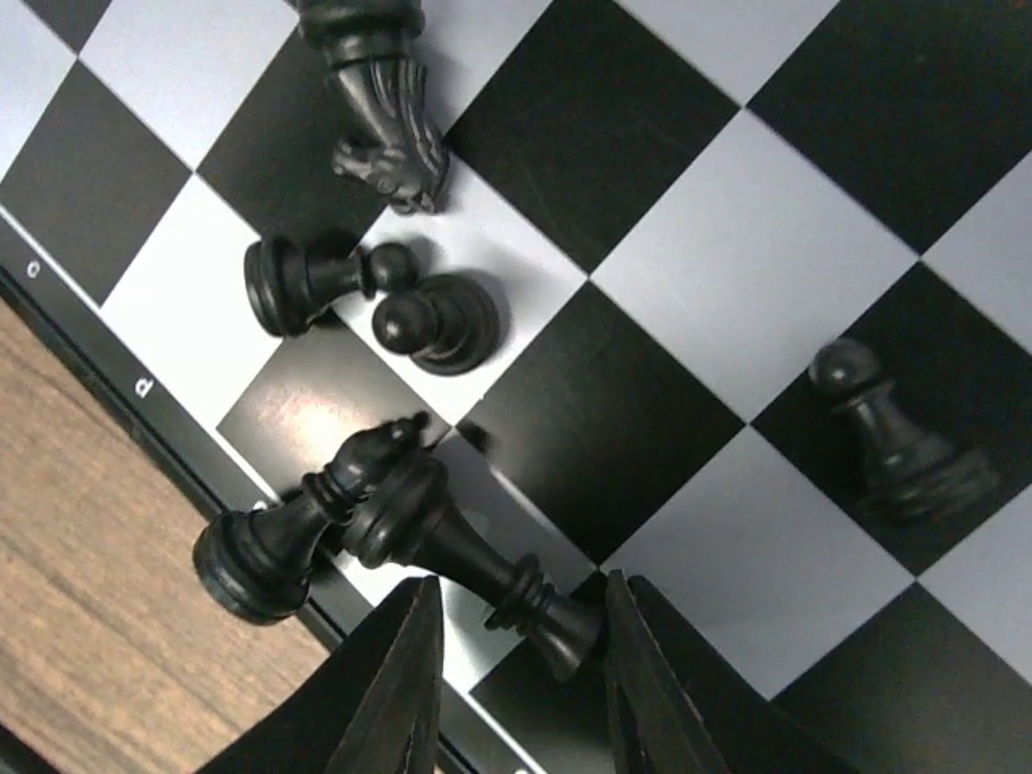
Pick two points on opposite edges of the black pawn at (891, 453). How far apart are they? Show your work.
Real size ≈ 2.5 cm
Endpoints: (810, 377), (954, 511)
Size in pixels = sqrt((954 - 810)^2 + (511 - 377)^2) = 197 px
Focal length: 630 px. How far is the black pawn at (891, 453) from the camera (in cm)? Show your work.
Depth = focal length * real size / size in pixels = 630 * 2.5 / 197 = 8.0 cm
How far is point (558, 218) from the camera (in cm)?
9.4
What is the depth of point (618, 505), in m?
0.096
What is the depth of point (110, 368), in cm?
11.5
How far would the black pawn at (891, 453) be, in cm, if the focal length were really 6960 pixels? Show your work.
Depth = focal length * real size / size in pixels = 6960 * 2.5 / 197 = 88.3 cm
